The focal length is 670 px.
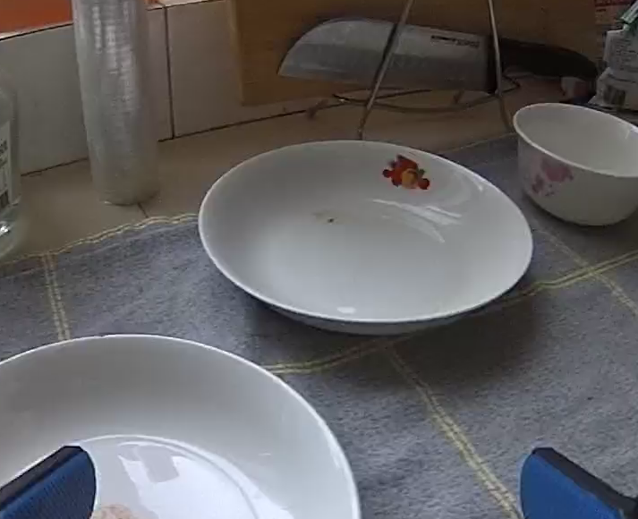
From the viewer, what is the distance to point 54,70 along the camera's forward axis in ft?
1.436

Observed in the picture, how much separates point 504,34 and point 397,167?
18.4 centimetres

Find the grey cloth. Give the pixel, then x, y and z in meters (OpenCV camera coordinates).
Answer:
(451, 412), at (0.060, 0.069, 0.293)

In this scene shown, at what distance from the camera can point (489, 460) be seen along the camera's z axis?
270mm

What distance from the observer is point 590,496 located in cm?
10.6

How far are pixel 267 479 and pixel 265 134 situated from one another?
0.336 m

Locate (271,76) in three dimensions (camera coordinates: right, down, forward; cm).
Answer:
(-3.2, -12.3, 43.6)

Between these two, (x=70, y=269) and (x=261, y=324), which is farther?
(x=70, y=269)

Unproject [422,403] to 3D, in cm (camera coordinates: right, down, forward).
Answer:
(4.7, 6.5, 29.6)

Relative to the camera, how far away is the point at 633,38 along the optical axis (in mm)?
587

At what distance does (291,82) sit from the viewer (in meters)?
0.444

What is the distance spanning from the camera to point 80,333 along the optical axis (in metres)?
0.324

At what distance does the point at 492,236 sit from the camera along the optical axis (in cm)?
37.6

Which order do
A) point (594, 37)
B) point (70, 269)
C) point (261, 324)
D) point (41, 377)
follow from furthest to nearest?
point (594, 37) → point (70, 269) → point (261, 324) → point (41, 377)

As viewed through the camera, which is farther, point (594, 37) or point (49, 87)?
point (594, 37)

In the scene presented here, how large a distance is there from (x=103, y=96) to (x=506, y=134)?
0.332m

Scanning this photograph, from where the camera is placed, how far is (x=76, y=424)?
0.868 ft

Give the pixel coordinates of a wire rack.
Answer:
(388,54)

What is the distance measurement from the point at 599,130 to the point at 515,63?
93 mm
